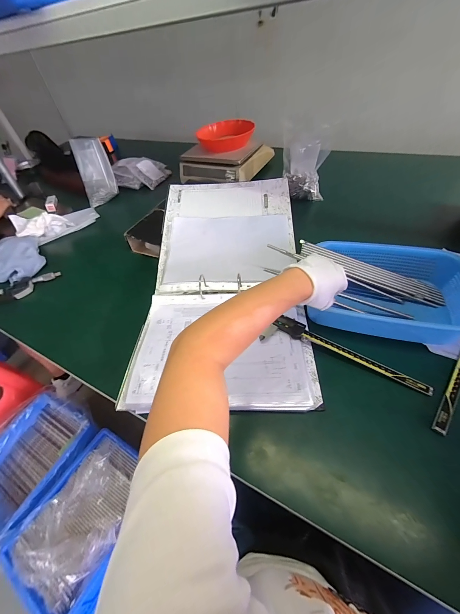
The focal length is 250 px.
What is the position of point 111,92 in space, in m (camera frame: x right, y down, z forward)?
(-0.888, -1.613, 1.888)

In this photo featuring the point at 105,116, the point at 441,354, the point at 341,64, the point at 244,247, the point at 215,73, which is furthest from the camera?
the point at 105,116

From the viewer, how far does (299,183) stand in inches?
30.45

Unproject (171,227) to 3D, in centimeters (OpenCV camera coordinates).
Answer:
(-15.6, -21.3, 67.1)

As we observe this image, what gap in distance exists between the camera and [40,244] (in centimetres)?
83.1

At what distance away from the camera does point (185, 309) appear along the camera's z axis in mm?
535

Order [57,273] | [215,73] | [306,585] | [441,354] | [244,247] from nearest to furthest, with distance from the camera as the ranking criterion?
[306,585] < [441,354] < [244,247] < [57,273] < [215,73]

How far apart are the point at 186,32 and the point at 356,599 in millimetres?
2364

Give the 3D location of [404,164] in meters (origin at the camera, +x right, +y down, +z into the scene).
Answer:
(0.635, -0.517, 0.912)

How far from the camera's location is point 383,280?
1.699 ft

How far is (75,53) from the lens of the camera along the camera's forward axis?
1691 mm

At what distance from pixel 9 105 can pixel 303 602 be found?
2.790 meters

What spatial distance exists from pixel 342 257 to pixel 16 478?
4.265 ft

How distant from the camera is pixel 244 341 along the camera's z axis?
10.68 inches

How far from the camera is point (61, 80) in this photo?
1.832 metres

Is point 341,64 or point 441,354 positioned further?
point 341,64

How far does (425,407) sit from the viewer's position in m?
0.371

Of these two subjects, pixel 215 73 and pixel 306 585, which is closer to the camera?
pixel 306 585

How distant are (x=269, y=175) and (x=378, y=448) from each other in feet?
3.564

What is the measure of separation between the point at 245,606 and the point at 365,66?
1522mm

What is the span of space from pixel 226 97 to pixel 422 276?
1.773 m

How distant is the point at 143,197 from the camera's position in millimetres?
1025
